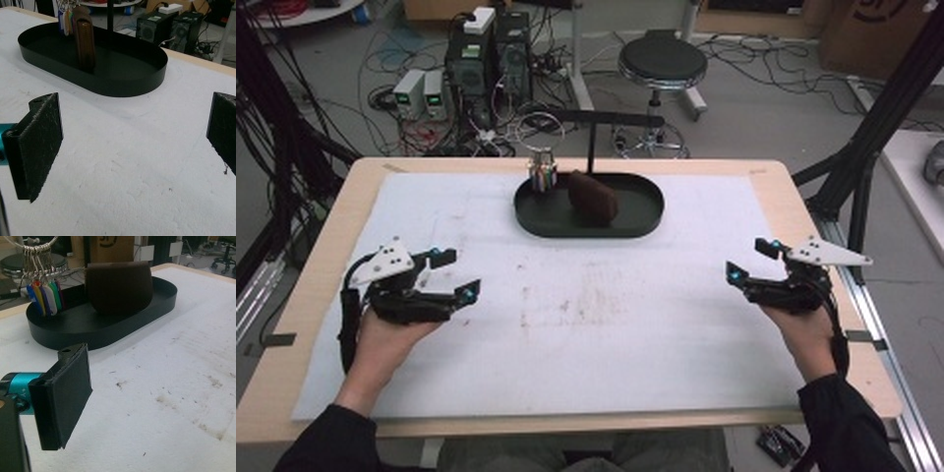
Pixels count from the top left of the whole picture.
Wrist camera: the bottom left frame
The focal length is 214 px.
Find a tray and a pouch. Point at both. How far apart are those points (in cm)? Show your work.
Tray: at (145, 312), depth ≈ 34.5 cm
Pouch: at (119, 284), depth ≈ 34.6 cm
Offset in the image plane ≈ 6.2 cm
Depth offset = 34.6 − 34.5 = 0.1 cm
Total distance = √(offset in the image plane² + depth offset²) = √(6.2² + 0.1²) = 6.2 cm
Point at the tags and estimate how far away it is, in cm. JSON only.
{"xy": [44, 295], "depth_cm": 31.5}
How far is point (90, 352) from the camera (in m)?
0.291
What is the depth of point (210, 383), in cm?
26.0
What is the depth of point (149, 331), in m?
0.347
